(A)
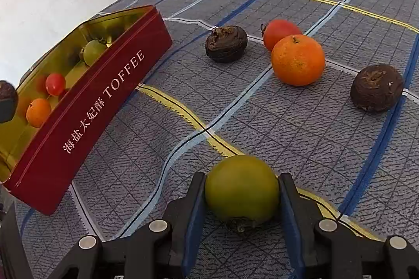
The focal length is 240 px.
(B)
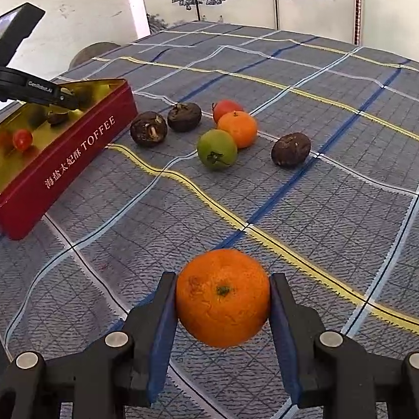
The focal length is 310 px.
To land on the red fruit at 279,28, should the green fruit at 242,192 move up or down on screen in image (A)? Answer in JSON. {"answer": "up"}
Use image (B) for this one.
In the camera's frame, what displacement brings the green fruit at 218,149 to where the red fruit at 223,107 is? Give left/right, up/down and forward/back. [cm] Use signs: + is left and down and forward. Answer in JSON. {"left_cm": -0.5, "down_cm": -5.7, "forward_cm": 5.6}
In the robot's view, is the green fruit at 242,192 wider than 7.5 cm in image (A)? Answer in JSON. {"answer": false}
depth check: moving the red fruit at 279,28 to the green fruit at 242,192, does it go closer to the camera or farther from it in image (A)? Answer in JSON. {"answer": "closer"}
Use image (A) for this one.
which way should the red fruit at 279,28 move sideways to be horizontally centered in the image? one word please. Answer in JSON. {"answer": "left"}
